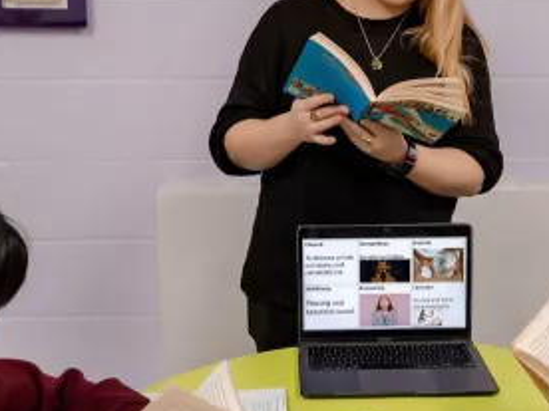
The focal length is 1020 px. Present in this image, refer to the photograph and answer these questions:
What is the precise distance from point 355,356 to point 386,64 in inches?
23.1

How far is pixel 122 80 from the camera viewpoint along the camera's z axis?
267 cm

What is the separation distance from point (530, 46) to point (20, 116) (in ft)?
4.41

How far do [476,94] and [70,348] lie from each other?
144 centimetres

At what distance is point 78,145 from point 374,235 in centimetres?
111

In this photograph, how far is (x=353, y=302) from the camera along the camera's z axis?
1901 mm

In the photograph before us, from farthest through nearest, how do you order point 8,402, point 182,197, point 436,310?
point 182,197
point 436,310
point 8,402

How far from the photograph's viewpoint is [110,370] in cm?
290

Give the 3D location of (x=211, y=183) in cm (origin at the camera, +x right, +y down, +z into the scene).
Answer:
(-16, -6, 271)

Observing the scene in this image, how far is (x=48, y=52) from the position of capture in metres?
2.66

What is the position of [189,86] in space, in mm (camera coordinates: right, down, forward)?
(-219, -310, 2674)

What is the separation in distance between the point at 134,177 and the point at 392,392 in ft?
4.14

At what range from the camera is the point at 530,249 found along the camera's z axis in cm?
266

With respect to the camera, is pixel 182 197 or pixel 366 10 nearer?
pixel 366 10

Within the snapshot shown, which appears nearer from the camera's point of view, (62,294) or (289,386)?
(289,386)

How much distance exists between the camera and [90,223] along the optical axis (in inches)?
109

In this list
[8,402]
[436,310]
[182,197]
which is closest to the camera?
[8,402]

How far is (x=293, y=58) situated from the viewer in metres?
2.04

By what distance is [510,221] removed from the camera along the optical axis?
265cm

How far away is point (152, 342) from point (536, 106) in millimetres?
1243

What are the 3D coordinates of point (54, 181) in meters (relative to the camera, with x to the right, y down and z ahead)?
(-0.58, -0.06, 2.75)

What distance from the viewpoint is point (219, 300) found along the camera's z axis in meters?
2.66

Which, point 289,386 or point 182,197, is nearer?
point 289,386
